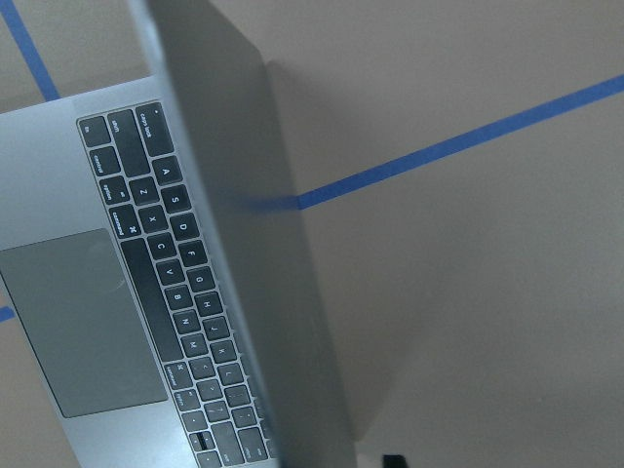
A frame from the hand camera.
**Question:** So how far away from us is the point at (58,330) in this picture? Use millimeters. Just the number.
**Answer:** 307

**Question:** Is the point at (113,45) nearer to the point the photo was taken from than the point at (565,414)? Reply YES or NO.
**Answer:** YES

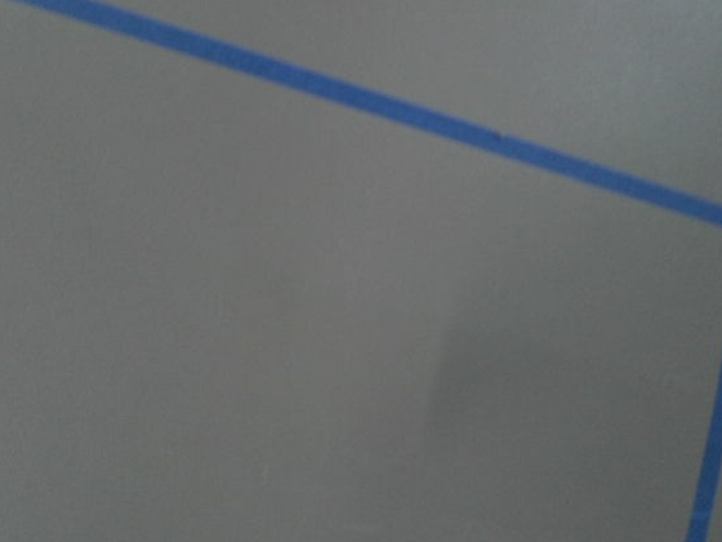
**Question:** So how far away from us is the point at (704,394) in this picture? Use millimeters. Just the number.
**Answer:** 273

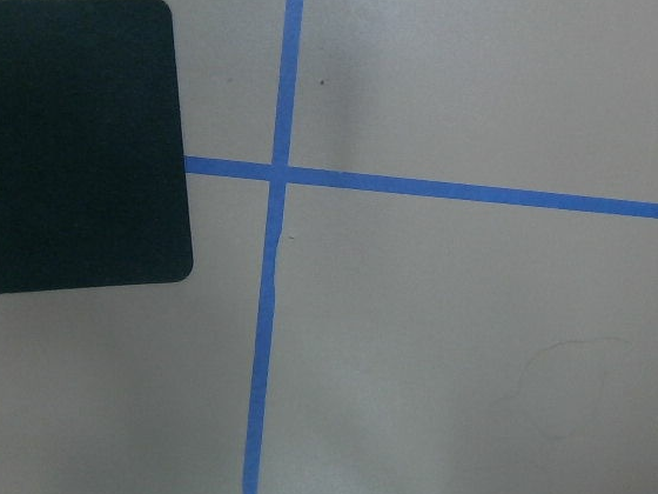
**Question:** So how far away from us is the point at (321,2) in this picture? Use millimeters. Just the number.
**Answer:** 318

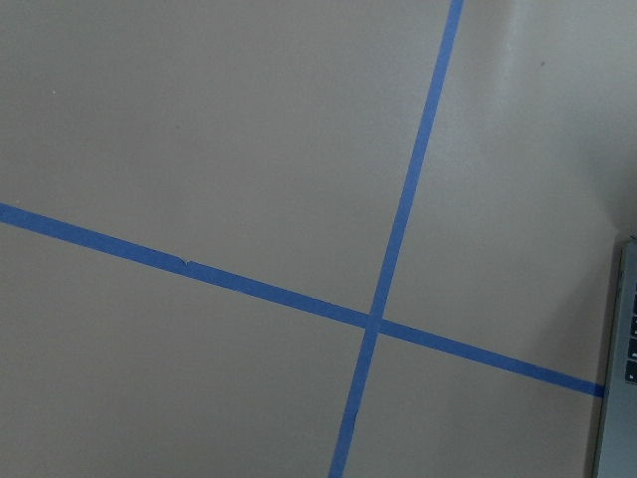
**Question:** So how far away from us is the point at (221,357) in this picture? Use millimeters. Just the number.
**Answer:** 282

